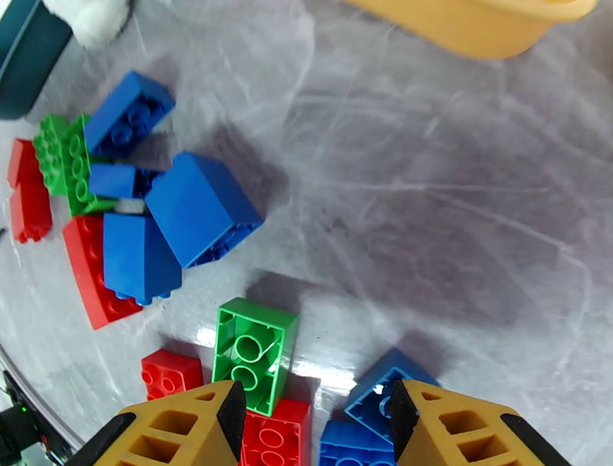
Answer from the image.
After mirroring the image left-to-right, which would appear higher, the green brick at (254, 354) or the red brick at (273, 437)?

the green brick

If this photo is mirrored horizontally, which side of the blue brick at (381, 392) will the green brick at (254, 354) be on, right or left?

right

